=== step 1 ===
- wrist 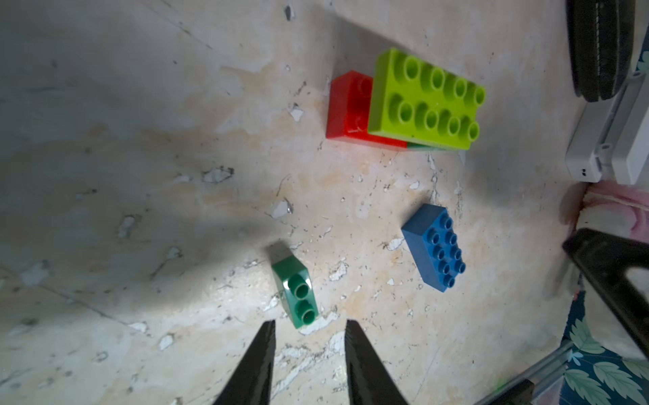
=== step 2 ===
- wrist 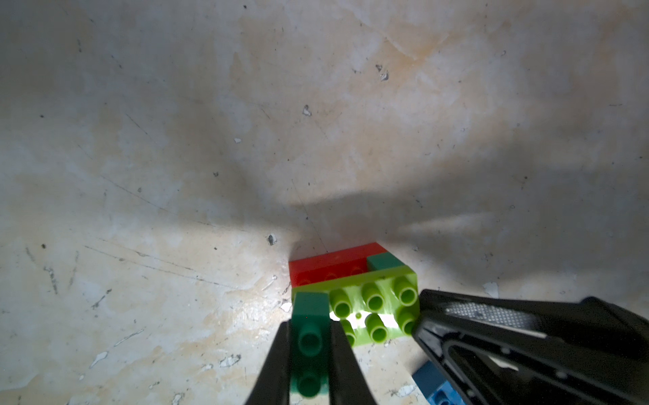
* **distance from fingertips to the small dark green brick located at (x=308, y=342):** 1.7 centimetres
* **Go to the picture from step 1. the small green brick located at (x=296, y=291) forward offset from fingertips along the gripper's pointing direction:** 2.6 centimetres
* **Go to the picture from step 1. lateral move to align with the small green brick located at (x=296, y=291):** left 0.9 centimetres
